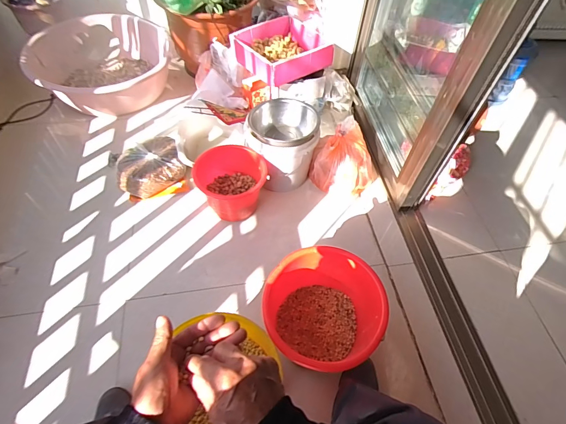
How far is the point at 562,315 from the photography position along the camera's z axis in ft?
3.254

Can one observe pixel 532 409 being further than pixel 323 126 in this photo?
No

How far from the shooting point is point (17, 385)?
2.789 feet

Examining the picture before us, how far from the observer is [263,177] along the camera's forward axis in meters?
1.041

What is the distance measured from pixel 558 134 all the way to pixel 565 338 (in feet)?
3.132

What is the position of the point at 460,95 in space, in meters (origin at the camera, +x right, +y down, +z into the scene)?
(0.435, -0.285, 0.806)

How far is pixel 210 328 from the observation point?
452 mm

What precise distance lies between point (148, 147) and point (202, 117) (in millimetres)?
233

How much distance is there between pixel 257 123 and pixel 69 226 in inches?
26.88

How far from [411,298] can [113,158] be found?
1113 millimetres

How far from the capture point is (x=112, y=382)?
34.39 inches

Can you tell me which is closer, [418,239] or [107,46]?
[418,239]

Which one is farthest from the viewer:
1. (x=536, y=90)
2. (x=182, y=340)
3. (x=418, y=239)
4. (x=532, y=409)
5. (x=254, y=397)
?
(x=536, y=90)

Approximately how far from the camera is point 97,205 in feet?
3.780

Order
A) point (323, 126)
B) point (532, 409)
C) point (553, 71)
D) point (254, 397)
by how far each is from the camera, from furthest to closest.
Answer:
point (553, 71) → point (323, 126) → point (532, 409) → point (254, 397)

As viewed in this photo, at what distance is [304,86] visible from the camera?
1.298 meters

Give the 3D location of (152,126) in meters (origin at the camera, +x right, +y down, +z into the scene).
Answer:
(-0.511, -0.336, 1.359)

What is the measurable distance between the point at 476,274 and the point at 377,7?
976 mm

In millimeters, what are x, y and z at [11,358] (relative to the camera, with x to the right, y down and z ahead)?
(-697, 377, 903)

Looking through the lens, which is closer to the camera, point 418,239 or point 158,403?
point 158,403

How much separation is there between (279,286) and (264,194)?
0.424m

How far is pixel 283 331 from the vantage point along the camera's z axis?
35.02 inches

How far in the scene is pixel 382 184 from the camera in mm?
1248
